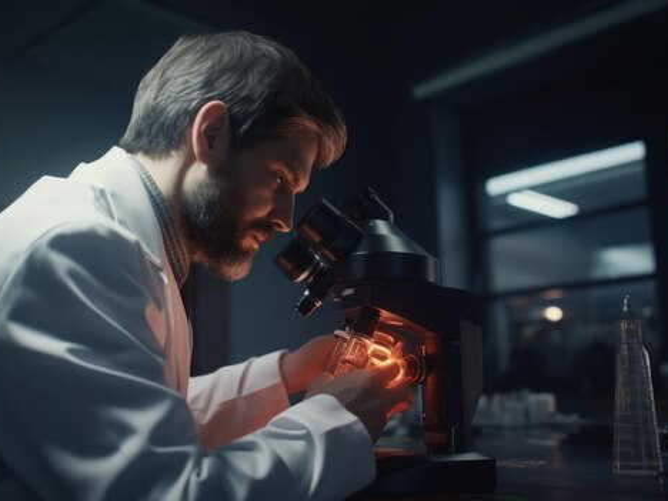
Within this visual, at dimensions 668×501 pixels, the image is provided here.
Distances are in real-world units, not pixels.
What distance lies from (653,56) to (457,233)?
1.63 m

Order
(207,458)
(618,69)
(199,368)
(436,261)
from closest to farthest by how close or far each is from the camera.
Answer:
(207,458), (436,261), (199,368), (618,69)

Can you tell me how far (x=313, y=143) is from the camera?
113cm

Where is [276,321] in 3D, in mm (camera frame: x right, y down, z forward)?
(-348, 427, 3899)

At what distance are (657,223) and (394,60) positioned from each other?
1944 mm

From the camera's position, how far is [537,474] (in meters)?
1.03

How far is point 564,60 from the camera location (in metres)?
4.19

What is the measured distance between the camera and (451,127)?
4.88 m

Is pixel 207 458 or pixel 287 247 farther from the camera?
pixel 287 247

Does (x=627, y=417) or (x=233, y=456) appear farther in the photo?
(x=627, y=417)

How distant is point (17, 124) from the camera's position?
10.2 feet

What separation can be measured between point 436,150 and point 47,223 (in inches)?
161

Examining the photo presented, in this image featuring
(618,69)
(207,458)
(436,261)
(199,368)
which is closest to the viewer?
(207,458)

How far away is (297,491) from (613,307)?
4.06 meters

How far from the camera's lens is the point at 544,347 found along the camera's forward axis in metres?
4.54

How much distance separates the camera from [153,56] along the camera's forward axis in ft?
11.4

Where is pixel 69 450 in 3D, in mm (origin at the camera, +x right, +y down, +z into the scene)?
(-265, 200, 637)

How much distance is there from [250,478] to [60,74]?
3221 mm

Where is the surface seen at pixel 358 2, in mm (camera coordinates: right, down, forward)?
(144, -1454, 3843)

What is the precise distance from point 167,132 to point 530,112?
13.4ft

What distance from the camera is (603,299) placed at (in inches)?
171

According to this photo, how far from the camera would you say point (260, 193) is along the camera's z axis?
1.08m

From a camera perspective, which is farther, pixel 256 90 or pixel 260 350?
pixel 260 350
